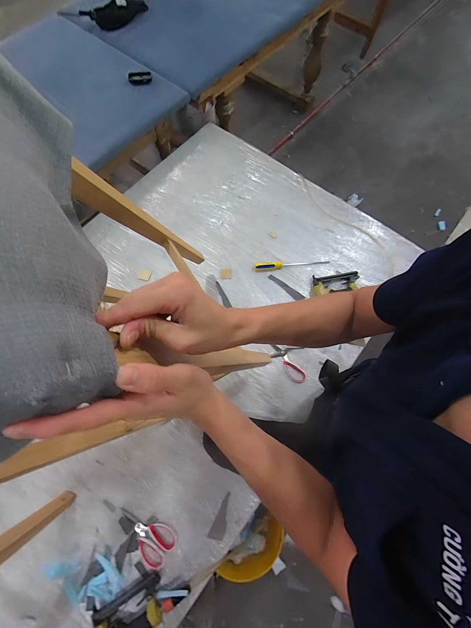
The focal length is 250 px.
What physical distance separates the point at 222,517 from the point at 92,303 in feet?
2.696

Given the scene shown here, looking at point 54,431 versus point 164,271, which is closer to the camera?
point 54,431

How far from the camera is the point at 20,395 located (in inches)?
5.45

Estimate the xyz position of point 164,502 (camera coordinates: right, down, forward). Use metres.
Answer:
(-0.214, 0.565, 0.751)

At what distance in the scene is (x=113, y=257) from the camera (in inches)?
40.80

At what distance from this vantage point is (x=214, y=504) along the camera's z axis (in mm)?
760

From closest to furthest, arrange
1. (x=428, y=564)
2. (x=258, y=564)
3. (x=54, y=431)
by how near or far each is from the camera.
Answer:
(x=54, y=431) < (x=428, y=564) < (x=258, y=564)

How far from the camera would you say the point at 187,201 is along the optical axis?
1126 millimetres

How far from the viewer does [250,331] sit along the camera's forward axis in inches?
11.20

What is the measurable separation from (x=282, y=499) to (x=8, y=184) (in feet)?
1.339

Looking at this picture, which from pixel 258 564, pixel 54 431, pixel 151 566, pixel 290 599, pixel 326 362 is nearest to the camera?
pixel 54 431

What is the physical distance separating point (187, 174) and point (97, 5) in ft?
4.088

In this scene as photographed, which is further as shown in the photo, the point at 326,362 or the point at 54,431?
the point at 326,362

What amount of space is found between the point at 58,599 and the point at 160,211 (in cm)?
130.9

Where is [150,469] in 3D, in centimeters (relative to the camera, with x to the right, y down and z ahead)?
(-26.1, 47.8, 77.1)

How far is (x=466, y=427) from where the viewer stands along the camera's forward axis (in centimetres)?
18.9

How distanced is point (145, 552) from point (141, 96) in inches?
71.97

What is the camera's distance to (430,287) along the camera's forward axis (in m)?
0.273

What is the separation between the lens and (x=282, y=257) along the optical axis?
1.044 metres

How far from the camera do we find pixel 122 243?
104.4 centimetres

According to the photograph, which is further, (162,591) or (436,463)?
(162,591)

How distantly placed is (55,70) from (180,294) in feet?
6.322

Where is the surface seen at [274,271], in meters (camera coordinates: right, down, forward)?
(0.157, -0.171, 1.015)
